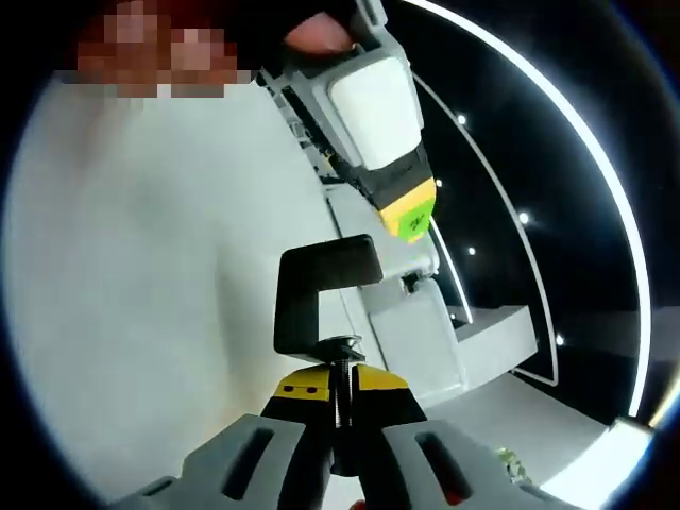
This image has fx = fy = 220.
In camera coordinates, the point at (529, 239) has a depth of 223.1cm.
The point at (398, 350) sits 66.8cm from the camera.
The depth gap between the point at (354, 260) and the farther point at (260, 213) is 8.8cm.
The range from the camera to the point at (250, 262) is 15.4cm.
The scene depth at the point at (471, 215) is 361.3cm.
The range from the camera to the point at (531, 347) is 213.0cm.
